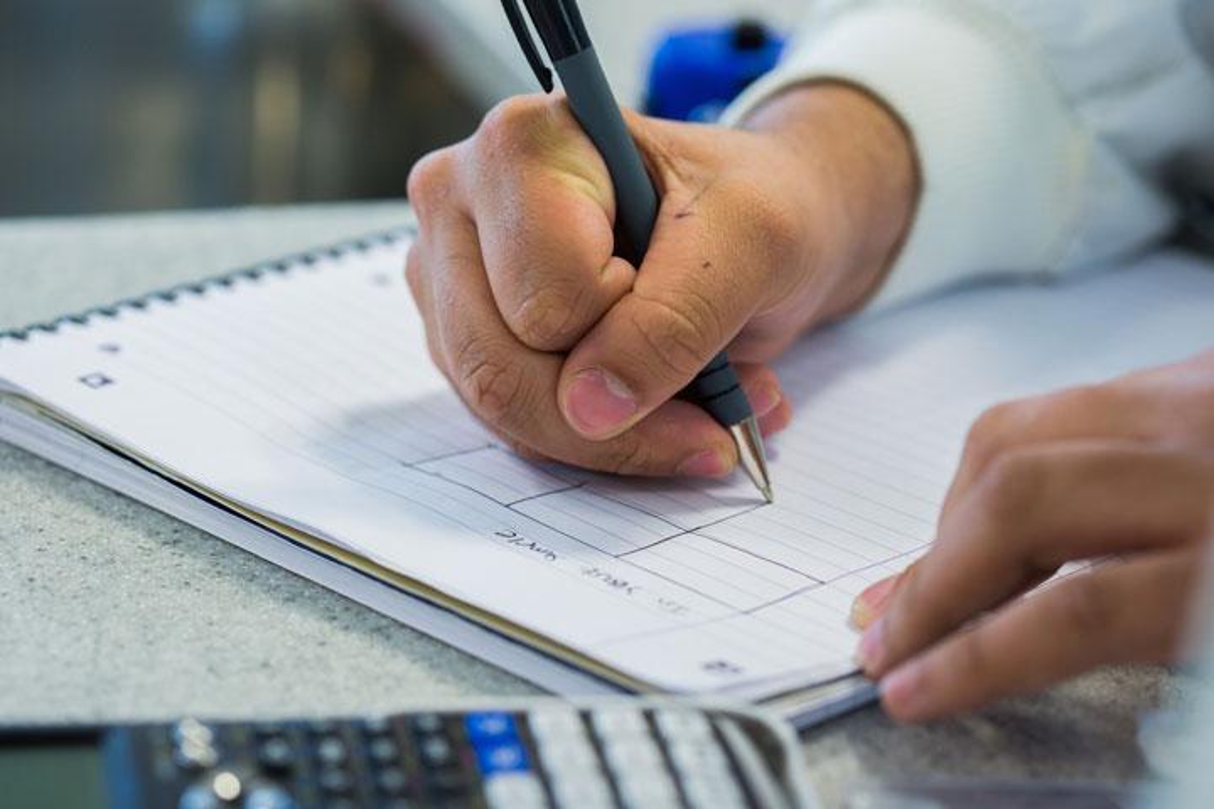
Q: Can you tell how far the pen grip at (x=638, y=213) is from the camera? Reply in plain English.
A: The camera is separated from the pen grip at (x=638, y=213) by 14.6 inches.
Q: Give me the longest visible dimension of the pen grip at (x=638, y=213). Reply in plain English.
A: The estimated length of the pen grip at (x=638, y=213) is 2.4 inches.
